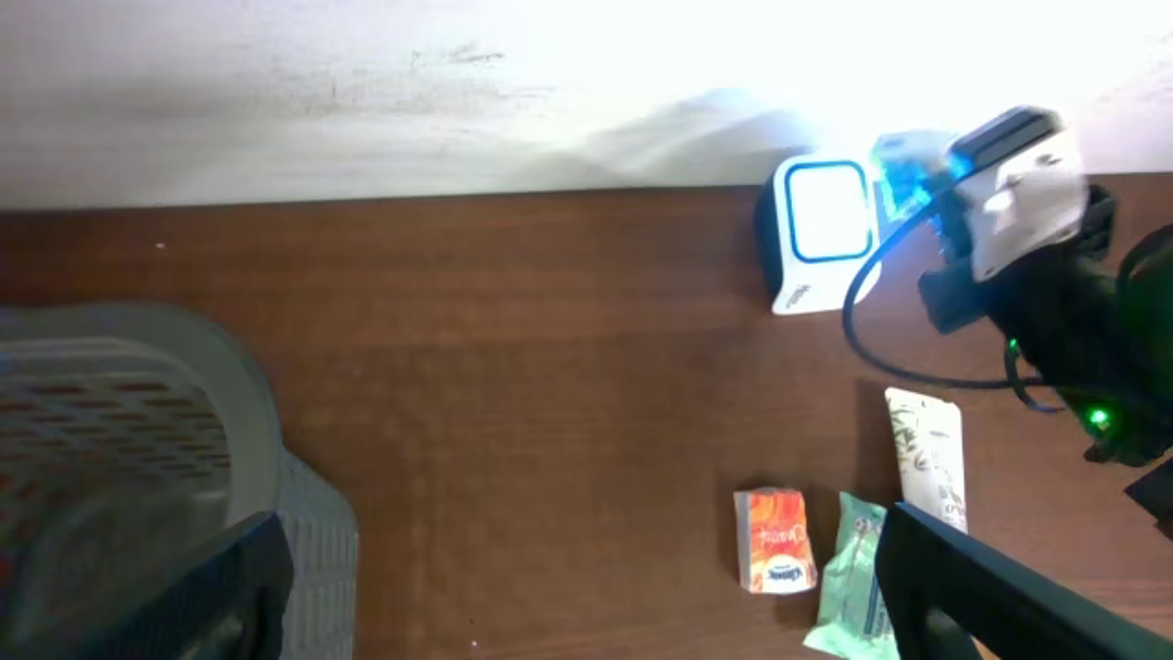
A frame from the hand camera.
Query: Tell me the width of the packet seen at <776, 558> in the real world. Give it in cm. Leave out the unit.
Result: 5.4
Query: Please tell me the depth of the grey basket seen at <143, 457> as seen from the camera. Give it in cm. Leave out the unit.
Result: 38.7
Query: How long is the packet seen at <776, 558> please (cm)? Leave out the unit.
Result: 7.9
